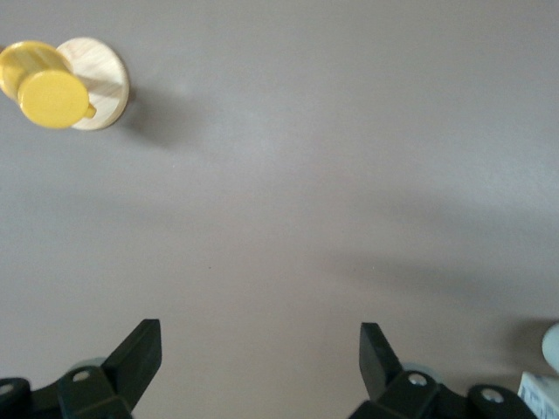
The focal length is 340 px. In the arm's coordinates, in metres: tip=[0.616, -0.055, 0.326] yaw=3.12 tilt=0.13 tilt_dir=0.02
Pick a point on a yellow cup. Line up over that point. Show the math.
Yellow cup: at (37, 78)
Spot straight below the gripper: (306, 234)
Offset right in the picture ≈ -0.257 m
Offset up in the picture ≈ 0.185 m
Picture right, in the arm's axes = (cos(yaw), sin(yaw)) = (cos(3.12), sin(3.12)) = (-1.000, 0.022)
Picture up, in the arm's axes = (-sin(yaw), cos(yaw)) = (-0.022, -1.000)
Move = offset right × picture right + offset up × picture up = -0.257 × (-1.000, 0.022) + 0.185 × (-0.022, -1.000) = (0.253, -0.191) m
Target = tip + move = (0.616, -0.055) + (0.253, -0.191) = (0.869, -0.246) m
Distance to move = √(0.253² + (-0.191)²) = 0.317 m
Already lined up (within 0.02 m)? 0.317 ≥ 0.02, so no
